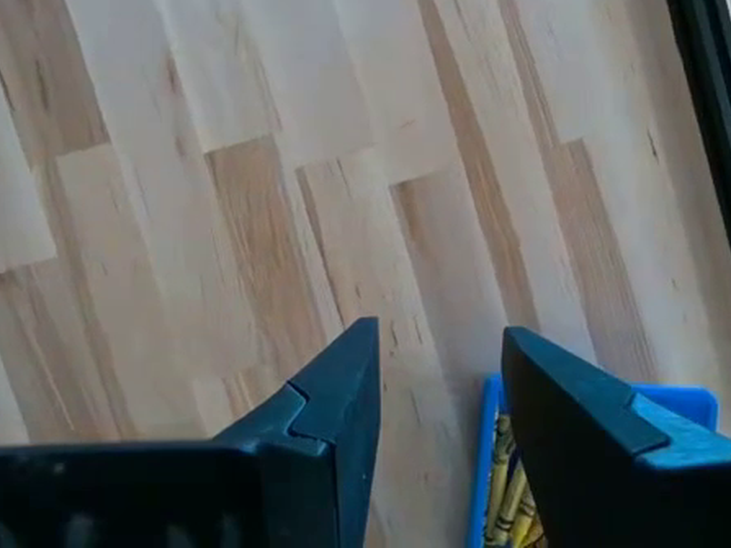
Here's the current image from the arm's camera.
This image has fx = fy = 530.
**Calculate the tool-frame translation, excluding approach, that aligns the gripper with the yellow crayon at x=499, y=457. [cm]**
right 3.9cm / down 14.4cm

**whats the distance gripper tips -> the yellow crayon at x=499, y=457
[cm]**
19.8cm

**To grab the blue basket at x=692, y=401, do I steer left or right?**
right

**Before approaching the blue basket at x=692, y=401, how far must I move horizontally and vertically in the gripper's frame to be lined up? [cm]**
right 12.8cm / down 10.1cm

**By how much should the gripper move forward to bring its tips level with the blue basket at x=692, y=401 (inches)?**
4.7in

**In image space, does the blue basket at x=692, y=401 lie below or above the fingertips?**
below

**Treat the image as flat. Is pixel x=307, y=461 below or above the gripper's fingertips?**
below

